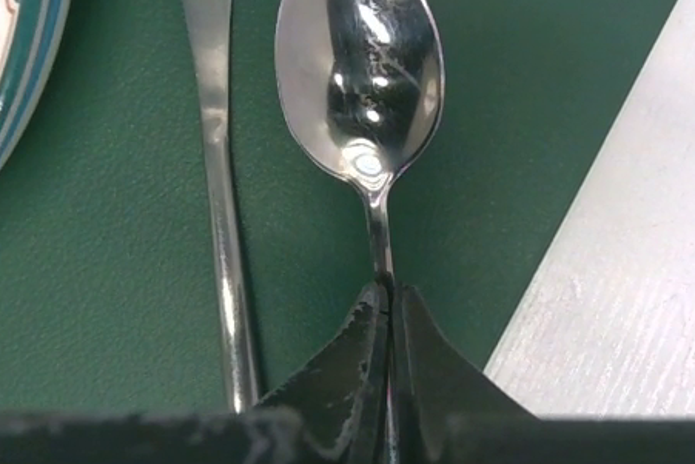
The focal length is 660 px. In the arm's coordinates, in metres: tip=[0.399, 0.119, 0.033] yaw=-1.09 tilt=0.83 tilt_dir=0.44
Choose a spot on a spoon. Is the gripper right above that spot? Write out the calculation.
Spoon: pixel (356, 42)
Where the gripper would land: (381, 282)
Gap right in the picture ≈ -0.005 m
Gap up in the picture ≈ 0.052 m
Picture right, in the arm's axes = (cos(yaw), sin(yaw)) = (cos(-1.09), sin(-1.09)) = (0.462, -0.887)
Picture up, in the arm's axes = (-sin(yaw), cos(yaw)) = (0.887, 0.462)
Move = gap right · picture right + gap up · picture up = -0.005 · (0.462, -0.887) + 0.052 · (0.887, 0.462) = (0.044, 0.028) m
Goal = tip + move = (0.399, 0.119) + (0.044, 0.028) = (0.443, 0.147) m
Length of the move = √(0.044² + 0.028²) = 0.052 m
Lined up (within 0.02 m)? 0.052 ≥ 0.02, so no
